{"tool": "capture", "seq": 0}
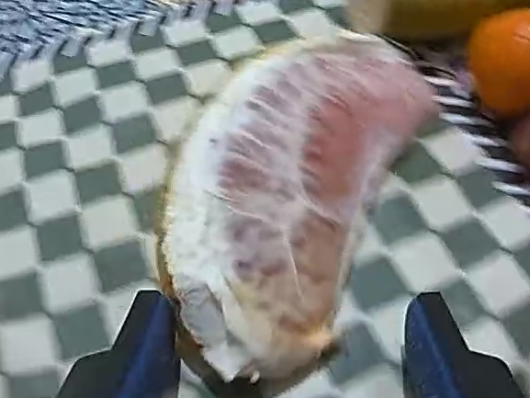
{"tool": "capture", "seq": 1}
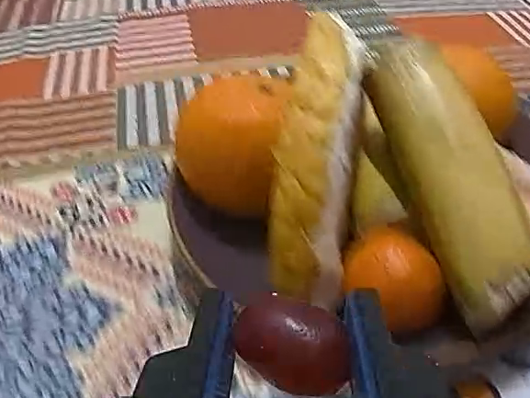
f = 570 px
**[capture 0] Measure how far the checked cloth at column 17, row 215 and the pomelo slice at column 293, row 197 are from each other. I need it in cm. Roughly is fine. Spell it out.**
eight centimetres

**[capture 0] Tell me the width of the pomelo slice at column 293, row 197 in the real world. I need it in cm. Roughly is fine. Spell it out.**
five centimetres

